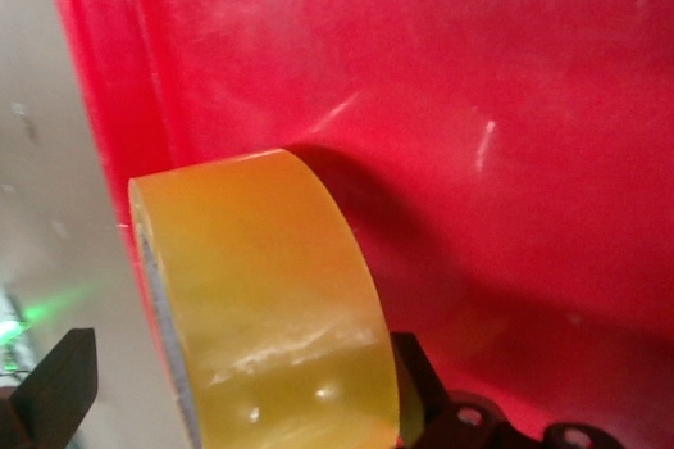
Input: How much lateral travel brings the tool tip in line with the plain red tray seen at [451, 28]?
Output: right 52 millimeters
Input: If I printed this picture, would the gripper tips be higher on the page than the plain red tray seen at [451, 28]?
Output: no
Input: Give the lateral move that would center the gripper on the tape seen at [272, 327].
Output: right 9 millimeters
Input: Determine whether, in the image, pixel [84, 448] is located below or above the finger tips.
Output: below
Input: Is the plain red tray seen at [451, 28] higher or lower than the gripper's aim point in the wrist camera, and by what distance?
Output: up 96 millimeters
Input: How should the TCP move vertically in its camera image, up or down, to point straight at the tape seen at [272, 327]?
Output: up
